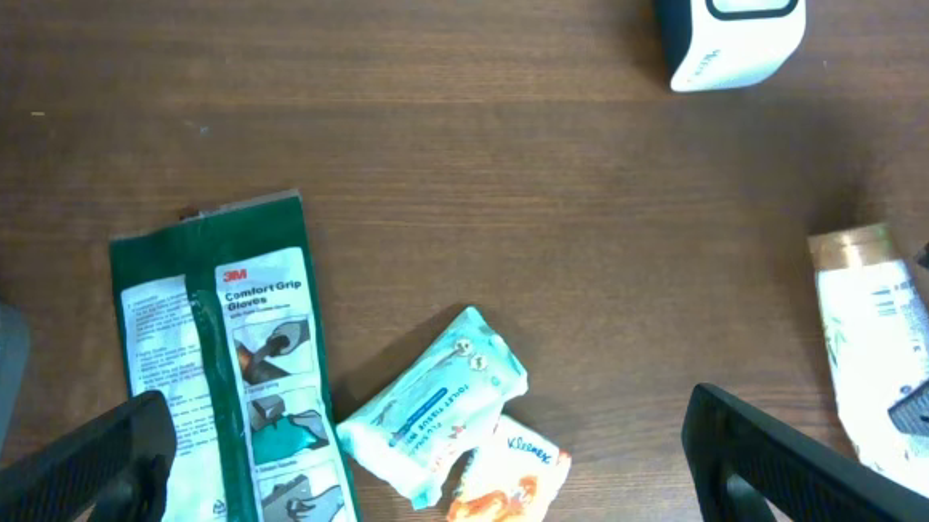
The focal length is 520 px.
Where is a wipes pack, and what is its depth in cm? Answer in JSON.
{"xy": [428, 418], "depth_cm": 31.9}
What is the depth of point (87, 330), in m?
0.355
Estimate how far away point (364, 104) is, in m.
0.412
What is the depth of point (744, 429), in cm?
8.0
